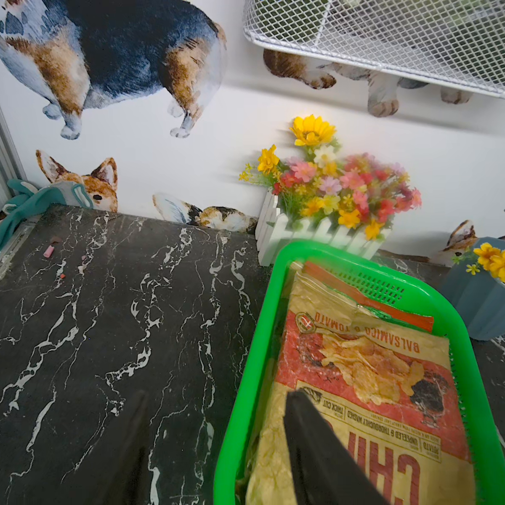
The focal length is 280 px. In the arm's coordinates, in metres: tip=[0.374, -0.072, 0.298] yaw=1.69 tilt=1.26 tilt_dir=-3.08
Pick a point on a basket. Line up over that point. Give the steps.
Basket: at (388, 286)
Where the gripper would land: (176, 502)
Offset right in the picture: about 0.294 m
Offset up in the picture: about 0.235 m
Picture right, in the arm's axes = (cos(yaw), sin(yaw)) = (cos(1.69), sin(1.69)) = (-0.119, 0.993)
Picture up, in the arm's axes = (-sin(yaw), cos(yaw)) = (-0.993, -0.119)
Move = offset right * picture right + offset up * picture up = 0.294 * (-0.119, 0.993) + 0.235 * (-0.993, -0.119) = (-0.268, 0.264) m
Goal = tip + move = (0.374, -0.072) + (-0.268, 0.264) = (0.106, 0.192) m
Length of the move = sqrt((-0.268)^2 + 0.264^2) = 0.376 m
Lined up already (within 0.02 m)? 0.376 >= 0.02, so no
